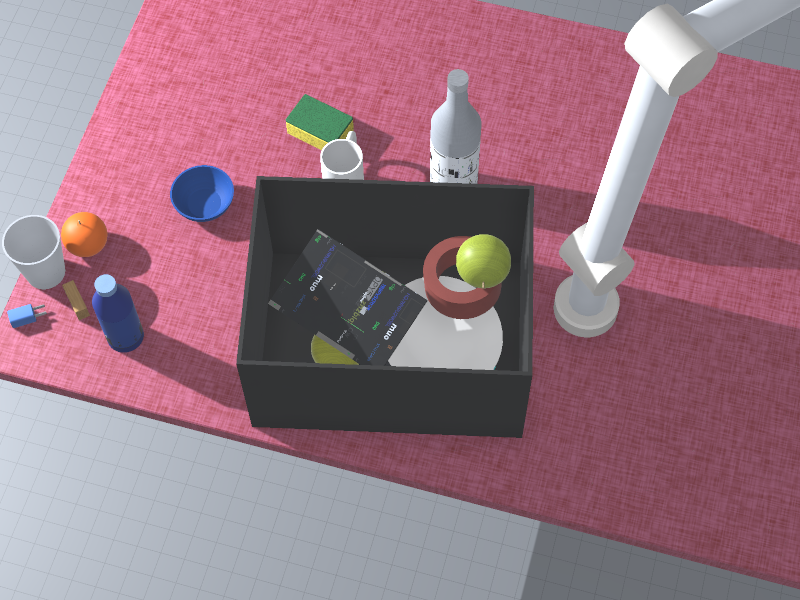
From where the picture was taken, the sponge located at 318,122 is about 2.42 metres away.
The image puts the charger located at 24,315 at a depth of 2.28 metres.
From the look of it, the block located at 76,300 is 2.29 metres from the camera.
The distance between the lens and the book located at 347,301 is 2.13 metres.
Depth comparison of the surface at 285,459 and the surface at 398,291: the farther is the surface at 285,459.
